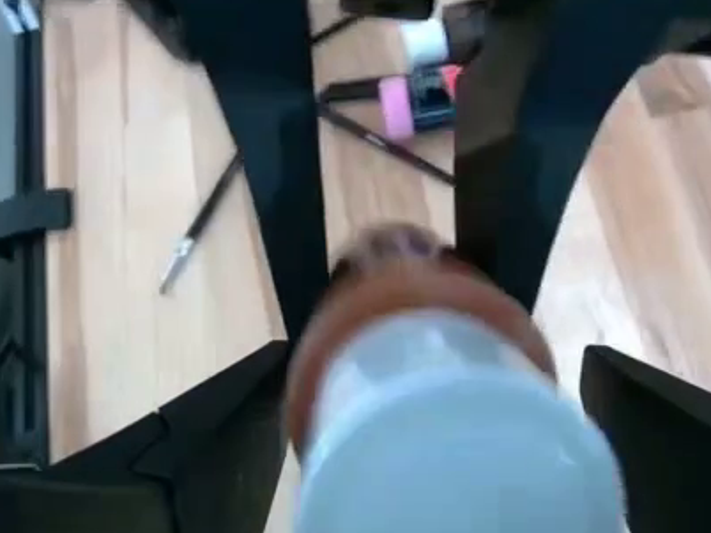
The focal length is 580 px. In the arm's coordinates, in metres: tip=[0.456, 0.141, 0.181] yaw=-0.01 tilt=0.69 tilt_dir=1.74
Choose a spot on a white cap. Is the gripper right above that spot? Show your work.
White cap: at (462, 493)
Going straight down, the gripper lands at: (440, 364)
Error right in the image ≈ 0.005 m
Error up in the image ≈ -0.020 m
Image right, in the arm's axes = (cos(yaw), sin(yaw)) = (cos(-0.01), sin(-0.01)) = (1.000, -0.010)
Image up, in the arm's axes = (-sin(yaw), cos(yaw)) = (0.010, 1.000)
Move = error right × image right + error up × image up = 0.005 × (1.000, -0.010) + (-0.020) × (0.010, 1.000) = (0.005, -0.020) m
Target = tip + move = (0.456, 0.141) + (0.005, -0.020) = (0.461, 0.121) m
Length of the move = √(0.005² + (-0.020)²) = 0.021 m
Lined up (within 0.02 m)? 0.021 ≥ 0.02, so no
